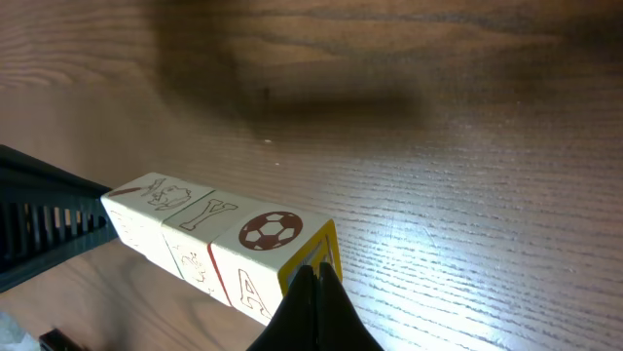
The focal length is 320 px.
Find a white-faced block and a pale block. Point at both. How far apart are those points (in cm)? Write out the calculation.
White-faced block: pixel (157, 195), depth ≈ 14.6 cm
Pale block: pixel (282, 238), depth ≈ 10.5 cm
Offset across the image ≈ 6.3 cm
Depth offset = 14.6 − 10.5 = 4.1 cm
Straight-line distance = √(offset across the image² + depth offset²) = √(6.3² + 4.1²) = 7.5 cm
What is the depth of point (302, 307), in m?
0.069
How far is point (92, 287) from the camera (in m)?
0.412
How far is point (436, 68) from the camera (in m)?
0.160
